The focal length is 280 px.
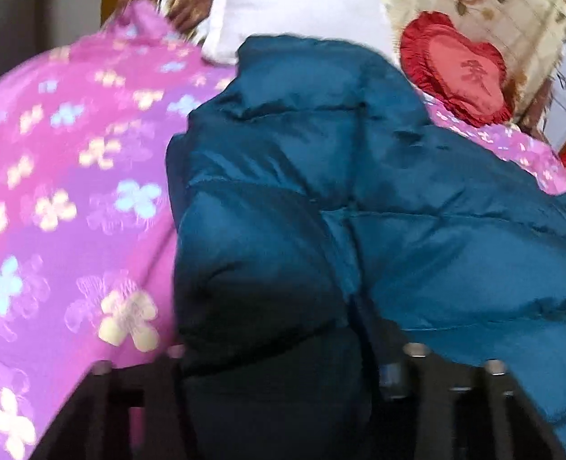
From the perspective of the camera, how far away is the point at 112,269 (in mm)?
143

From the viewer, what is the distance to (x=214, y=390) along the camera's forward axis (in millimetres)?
69

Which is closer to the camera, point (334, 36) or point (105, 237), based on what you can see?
point (105, 237)

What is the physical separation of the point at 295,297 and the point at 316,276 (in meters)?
0.011

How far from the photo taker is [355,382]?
0.074 m

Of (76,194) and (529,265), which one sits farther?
(76,194)

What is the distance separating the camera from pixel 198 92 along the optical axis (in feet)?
0.987

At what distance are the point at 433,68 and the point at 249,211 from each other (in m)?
0.790

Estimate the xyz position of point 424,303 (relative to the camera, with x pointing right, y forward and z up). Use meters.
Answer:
(0.057, 0.100, -0.030)

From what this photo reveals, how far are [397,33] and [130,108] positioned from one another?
2.378 feet

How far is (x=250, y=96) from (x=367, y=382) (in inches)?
5.25

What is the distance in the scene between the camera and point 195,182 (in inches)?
4.55

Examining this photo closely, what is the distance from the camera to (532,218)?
0.109 meters

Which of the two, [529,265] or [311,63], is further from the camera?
[311,63]

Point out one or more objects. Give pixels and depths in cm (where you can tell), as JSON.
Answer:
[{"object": "pink flower-print bedspread", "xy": [51, 194]}, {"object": "red heart-shaped frilled cushion", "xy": [457, 68], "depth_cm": 58.0}]

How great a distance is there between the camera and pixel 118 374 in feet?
0.216

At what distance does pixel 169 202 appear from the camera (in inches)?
7.26

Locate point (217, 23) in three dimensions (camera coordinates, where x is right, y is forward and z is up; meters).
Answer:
(-0.121, 0.381, 0.361)
